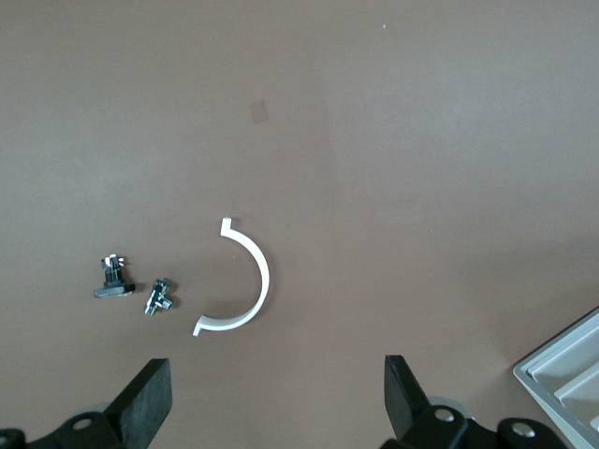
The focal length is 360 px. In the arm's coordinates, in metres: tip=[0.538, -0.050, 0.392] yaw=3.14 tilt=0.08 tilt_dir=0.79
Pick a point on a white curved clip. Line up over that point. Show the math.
White curved clip: at (207, 323)
Going straight down, the gripper lands at: (310, 231)
Error right in the picture ≈ -0.167 m
Error up in the picture ≈ -0.144 m
Picture right, in the arm's axes = (cos(yaw), sin(yaw)) = (cos(3.14), sin(3.14)) = (-1.000, 0.002)
Picture up, in the arm's axes = (-sin(yaw), cos(yaw)) = (-0.002, -1.000)
Move = error right * picture right + error up * picture up = -0.167 * (-1.000, 0.002) + (-0.144) * (-0.002, -1.000) = (0.167, 0.144) m
Goal = tip + move = (0.538, -0.050) + (0.167, 0.144) = (0.705, 0.094) m
Distance to move = sqrt(0.167^2 + 0.144^2) = 0.221 m
Already lined up (within 0.02 m)? 0.221 >= 0.02, so no
